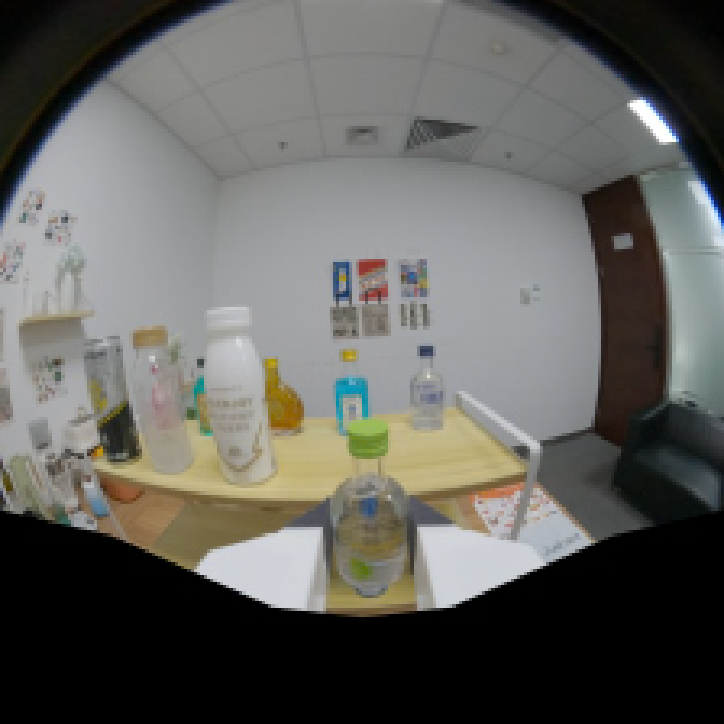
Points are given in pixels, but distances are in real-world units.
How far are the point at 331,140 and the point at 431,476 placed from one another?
7.213 ft

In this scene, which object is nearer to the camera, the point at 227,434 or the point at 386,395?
the point at 227,434

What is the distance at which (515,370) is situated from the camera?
81.50 inches

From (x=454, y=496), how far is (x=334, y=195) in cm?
218.4

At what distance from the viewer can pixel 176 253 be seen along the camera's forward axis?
1382 millimetres

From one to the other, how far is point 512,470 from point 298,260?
200.3cm

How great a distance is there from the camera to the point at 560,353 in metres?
2.067

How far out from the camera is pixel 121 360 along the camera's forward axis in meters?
0.227

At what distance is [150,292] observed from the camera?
45.80 inches

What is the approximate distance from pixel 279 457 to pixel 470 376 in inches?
79.31

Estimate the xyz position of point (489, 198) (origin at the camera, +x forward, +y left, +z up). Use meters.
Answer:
(1.880, -1.062, 1.380)

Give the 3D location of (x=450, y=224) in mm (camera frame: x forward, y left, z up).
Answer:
(1909, -681, 1073)

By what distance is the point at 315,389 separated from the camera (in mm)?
2043

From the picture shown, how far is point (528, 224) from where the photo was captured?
6.272 ft

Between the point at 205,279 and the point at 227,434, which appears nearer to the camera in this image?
the point at 227,434

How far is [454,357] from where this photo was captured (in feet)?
6.693

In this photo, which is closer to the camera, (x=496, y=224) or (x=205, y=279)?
(x=205, y=279)

